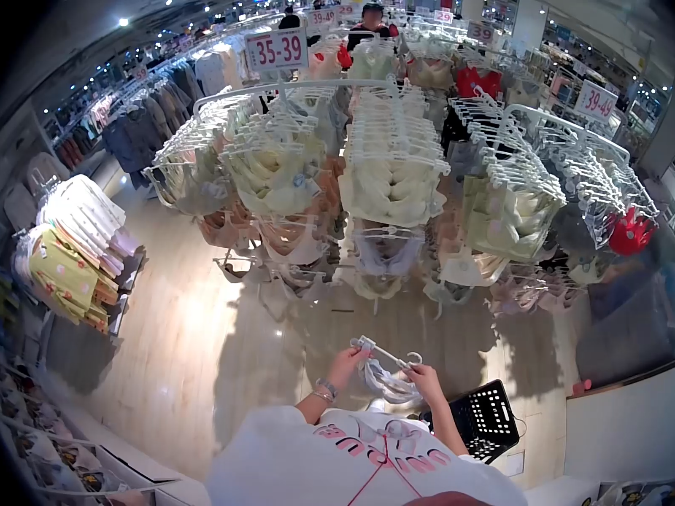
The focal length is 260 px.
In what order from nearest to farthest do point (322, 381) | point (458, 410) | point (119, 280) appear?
point (322, 381) < point (458, 410) < point (119, 280)

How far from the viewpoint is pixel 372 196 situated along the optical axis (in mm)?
717

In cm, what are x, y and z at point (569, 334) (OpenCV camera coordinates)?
(167.7, 58.9, 125.0)

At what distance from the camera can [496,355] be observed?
1.33m

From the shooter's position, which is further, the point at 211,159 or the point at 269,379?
the point at 269,379

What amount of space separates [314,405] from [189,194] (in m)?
0.78

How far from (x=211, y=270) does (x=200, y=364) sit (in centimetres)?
74.4

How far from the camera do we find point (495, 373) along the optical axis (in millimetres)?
1259

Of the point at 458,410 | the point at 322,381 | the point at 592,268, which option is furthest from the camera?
the point at 458,410

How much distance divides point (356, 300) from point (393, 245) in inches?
28.64

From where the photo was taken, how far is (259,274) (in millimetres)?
1359

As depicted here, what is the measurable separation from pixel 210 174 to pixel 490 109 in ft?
3.52

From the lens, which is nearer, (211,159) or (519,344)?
(211,159)

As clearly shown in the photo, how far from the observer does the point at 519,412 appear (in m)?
1.08

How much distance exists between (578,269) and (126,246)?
3050mm

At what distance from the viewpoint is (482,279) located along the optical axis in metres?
0.89

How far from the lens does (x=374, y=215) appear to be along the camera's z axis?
0.76m

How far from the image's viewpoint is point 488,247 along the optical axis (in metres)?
0.71

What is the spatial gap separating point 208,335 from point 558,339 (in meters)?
2.49

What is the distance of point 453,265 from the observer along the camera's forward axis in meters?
0.95

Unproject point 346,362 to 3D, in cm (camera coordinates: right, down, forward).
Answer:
(1.8, 26.5, 58.9)

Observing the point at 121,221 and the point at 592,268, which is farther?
the point at 121,221

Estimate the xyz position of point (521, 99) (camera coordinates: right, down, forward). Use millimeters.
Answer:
(1180, -1041, 1166)
